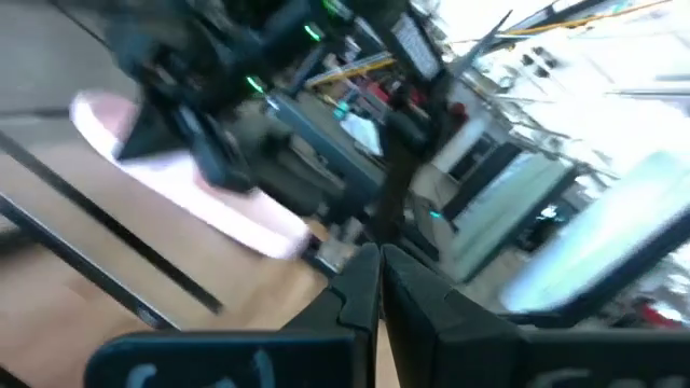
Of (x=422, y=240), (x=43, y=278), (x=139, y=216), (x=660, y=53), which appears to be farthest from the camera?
(x=660, y=53)

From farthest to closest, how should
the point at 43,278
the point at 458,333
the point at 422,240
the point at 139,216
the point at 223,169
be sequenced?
the point at 422,240 > the point at 139,216 > the point at 43,278 > the point at 223,169 > the point at 458,333

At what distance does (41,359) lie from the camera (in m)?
0.300

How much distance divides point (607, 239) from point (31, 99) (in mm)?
4327

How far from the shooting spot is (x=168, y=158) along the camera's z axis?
295 millimetres

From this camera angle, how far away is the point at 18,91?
1671 mm

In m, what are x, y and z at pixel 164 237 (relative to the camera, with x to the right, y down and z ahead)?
(-0.259, 0.056, 0.490)

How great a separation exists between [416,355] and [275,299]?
1.702 feet

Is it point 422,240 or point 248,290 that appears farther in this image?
point 422,240

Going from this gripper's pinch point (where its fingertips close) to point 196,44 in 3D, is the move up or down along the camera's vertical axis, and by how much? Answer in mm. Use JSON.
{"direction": "up", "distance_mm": 120}

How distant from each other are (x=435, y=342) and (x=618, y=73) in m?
4.718

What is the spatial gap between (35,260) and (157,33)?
0.302 metres

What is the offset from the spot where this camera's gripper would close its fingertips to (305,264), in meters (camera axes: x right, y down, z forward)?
(-0.093, 0.112, 0.575)

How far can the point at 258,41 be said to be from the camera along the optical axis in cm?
24.9

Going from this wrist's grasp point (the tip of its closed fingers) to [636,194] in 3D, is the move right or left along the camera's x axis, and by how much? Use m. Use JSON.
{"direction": "right", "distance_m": 2.635}

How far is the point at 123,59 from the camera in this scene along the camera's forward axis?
0.221 m

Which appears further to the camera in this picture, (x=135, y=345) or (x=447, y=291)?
(x=447, y=291)

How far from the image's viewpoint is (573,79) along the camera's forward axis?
3908mm

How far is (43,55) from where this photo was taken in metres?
2.020

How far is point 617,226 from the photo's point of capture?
3.180 meters

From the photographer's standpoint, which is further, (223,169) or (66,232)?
(66,232)

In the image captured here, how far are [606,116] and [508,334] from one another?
15.491 ft

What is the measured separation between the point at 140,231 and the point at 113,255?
6.0cm

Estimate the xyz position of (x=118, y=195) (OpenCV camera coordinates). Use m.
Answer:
(-0.325, -0.003, 0.489)

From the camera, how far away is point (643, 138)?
351.3cm

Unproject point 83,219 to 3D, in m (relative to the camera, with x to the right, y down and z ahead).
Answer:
(-0.325, 0.027, 0.425)

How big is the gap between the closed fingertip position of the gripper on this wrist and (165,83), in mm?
201
